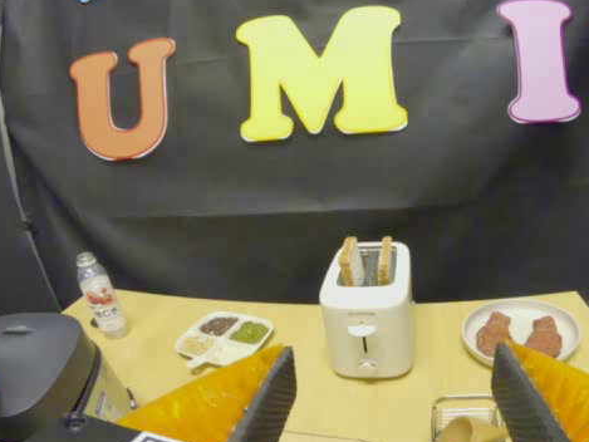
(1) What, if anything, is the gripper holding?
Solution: The gripper's fingers are apart and don't appear to be holding anything.
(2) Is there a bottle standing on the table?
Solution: Yes, a bottle is standing on the left side of the table.
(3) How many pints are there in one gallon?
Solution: Eight pints
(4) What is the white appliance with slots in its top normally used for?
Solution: It is used for toasting slices of bread.
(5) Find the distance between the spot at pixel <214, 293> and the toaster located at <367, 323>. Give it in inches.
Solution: 22 inches
